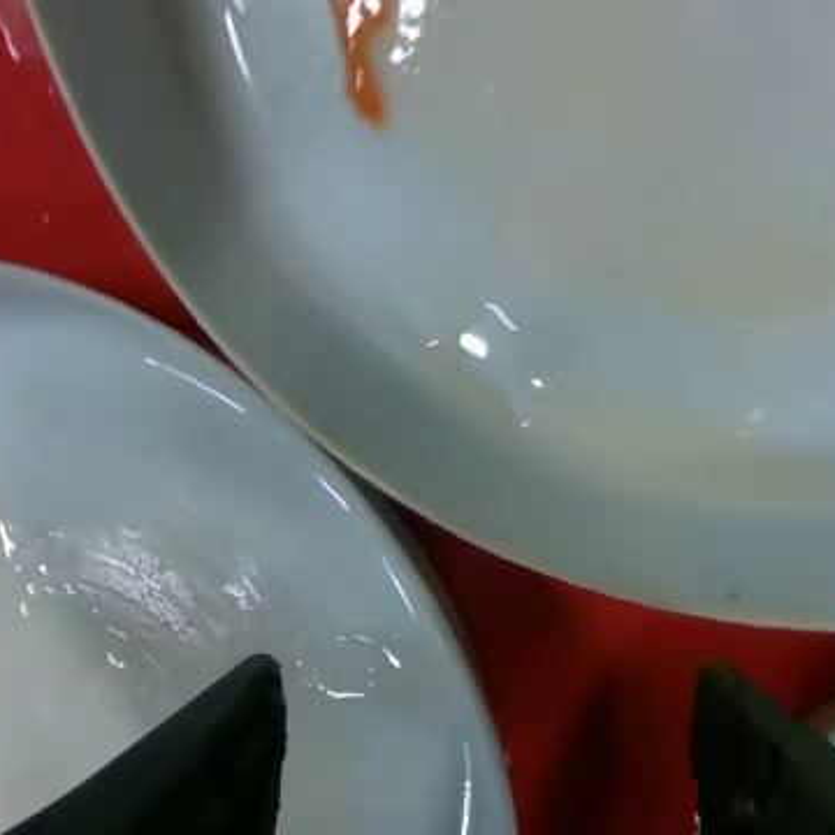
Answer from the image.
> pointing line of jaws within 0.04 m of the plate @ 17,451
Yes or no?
No
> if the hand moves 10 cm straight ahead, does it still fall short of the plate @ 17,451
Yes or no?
No
